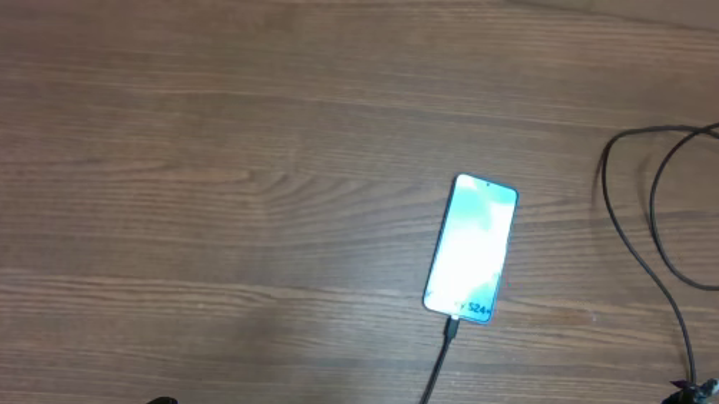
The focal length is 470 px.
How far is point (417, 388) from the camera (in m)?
0.487
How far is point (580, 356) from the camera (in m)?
0.519
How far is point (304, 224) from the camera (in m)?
0.498
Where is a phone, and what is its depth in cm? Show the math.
Position in the image: (463, 280)
Edge pixels: (455, 315), (489, 180)
Size in the image = sqrt((489 - 455)^2 + (315 - 180)^2) = 139 px
True size ≈ 15.7 cm
Distance from the camera = focal length * true size / size in the image = 470 * 15.7 / 139 = 53.1 cm
